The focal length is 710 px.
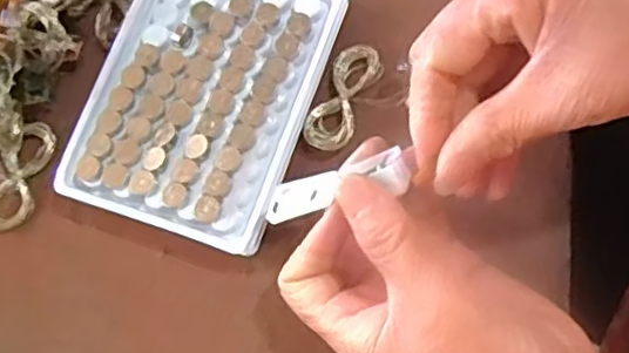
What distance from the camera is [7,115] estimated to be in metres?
0.333

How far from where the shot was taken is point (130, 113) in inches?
12.76

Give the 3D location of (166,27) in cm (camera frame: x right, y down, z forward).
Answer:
(-6.9, -6.9, 33.5)

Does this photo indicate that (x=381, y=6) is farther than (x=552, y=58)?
Yes

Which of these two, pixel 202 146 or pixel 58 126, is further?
pixel 58 126

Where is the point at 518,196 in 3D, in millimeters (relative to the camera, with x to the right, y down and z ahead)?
(86, 8, 299)

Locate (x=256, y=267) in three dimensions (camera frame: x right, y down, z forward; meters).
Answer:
(-0.025, 0.040, 0.315)

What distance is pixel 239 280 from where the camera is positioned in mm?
315

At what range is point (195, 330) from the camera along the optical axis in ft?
1.028

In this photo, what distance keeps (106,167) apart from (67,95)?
59 mm

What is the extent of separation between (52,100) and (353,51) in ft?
0.491

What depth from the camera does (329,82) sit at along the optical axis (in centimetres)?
33.0

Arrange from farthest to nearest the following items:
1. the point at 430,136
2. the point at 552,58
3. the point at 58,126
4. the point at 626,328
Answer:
the point at 626,328, the point at 58,126, the point at 430,136, the point at 552,58

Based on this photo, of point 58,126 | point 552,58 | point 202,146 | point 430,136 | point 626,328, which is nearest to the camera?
point 552,58

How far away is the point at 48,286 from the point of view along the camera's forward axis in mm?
332

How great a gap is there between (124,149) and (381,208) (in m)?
0.129

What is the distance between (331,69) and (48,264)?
15.9 cm

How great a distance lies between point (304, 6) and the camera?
333 mm

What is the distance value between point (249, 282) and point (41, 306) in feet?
0.322

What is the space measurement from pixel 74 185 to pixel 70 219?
0.078 ft

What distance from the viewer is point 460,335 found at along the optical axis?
0.235m

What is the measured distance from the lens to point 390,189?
256mm

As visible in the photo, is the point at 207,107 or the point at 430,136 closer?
the point at 430,136
